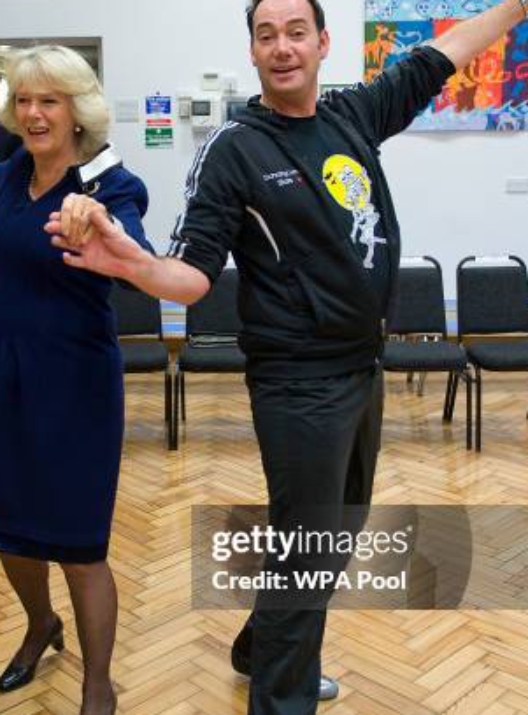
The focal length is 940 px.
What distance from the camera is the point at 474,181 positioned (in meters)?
7.48

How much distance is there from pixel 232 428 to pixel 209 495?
3.87 ft

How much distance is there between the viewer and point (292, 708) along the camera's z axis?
2.04 meters

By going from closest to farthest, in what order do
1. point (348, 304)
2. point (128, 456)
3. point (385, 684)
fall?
point (348, 304)
point (385, 684)
point (128, 456)

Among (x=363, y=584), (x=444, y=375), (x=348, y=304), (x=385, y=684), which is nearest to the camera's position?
(x=348, y=304)

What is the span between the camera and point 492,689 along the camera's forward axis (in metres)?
2.79

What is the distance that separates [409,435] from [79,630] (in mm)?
3246

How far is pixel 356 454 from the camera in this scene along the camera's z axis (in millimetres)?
2249

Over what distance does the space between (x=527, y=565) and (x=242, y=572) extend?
1.09 m

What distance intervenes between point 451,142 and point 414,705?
553 centimetres

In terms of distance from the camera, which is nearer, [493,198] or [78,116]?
[78,116]

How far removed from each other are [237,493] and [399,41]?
171 inches

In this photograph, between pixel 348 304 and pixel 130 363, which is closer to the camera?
pixel 348 304

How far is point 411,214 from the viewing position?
7.48 metres

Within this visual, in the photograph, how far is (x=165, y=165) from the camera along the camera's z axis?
24.0ft

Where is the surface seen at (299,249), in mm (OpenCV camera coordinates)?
(73, -227, 1995)

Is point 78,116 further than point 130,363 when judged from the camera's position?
No

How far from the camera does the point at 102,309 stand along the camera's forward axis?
2.31 meters

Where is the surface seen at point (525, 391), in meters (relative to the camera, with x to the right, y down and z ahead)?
(1.77, 0.23, 6.48)

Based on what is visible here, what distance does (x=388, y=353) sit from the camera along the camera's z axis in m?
5.26

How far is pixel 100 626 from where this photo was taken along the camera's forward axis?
2.45 meters

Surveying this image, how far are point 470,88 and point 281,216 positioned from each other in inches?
230

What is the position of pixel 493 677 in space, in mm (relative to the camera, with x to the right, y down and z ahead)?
(694, 967, 2855)
